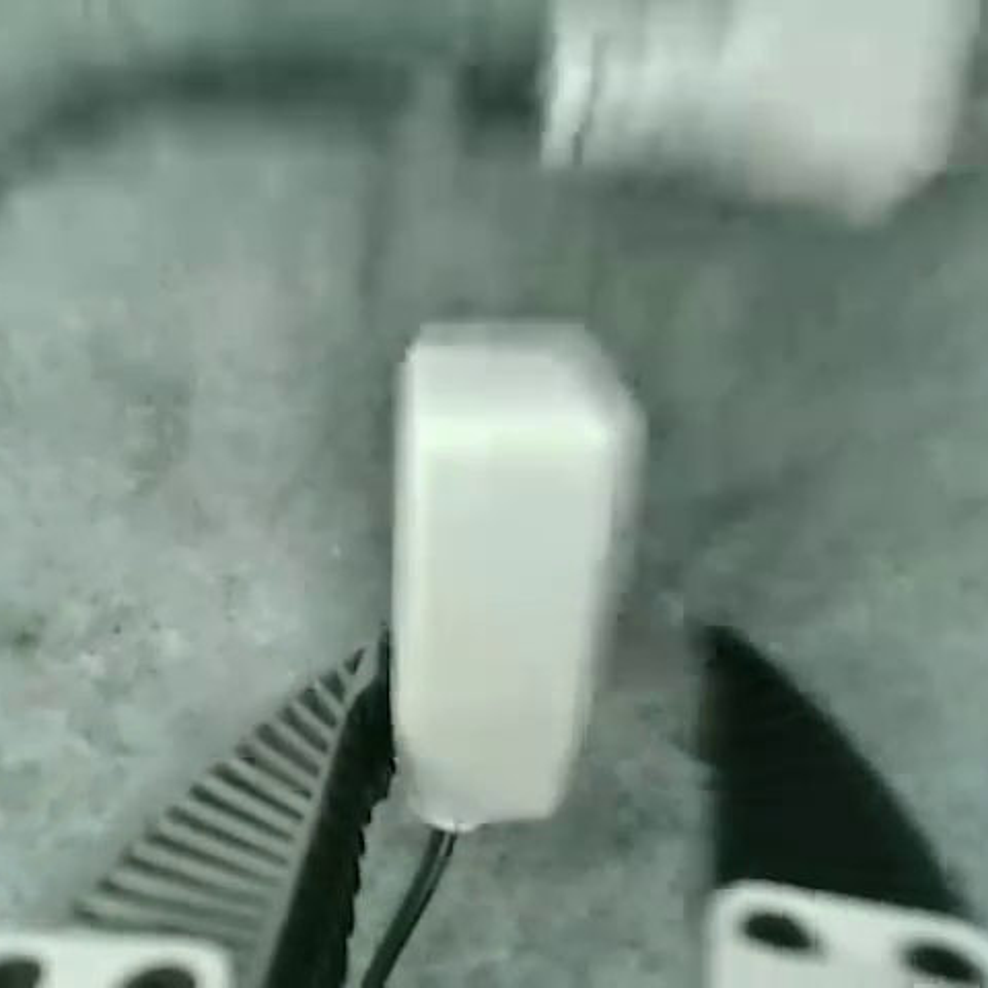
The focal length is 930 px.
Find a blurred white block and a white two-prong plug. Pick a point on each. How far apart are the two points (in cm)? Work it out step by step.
Blurred white block: pixel (764, 93), depth ≈ 10.4 cm
White two-prong plug: pixel (507, 567), depth ≈ 9.8 cm
Offset across the image ≈ 6.0 cm
Depth offset = 10.4 - 9.8 = 0.6 cm
Distance = √(offset across the image² + depth offset²) = √(6.0² + 0.6²) = 6.0 cm
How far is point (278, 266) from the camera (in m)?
0.11
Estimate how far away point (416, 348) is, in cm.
10.7
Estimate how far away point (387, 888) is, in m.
0.14
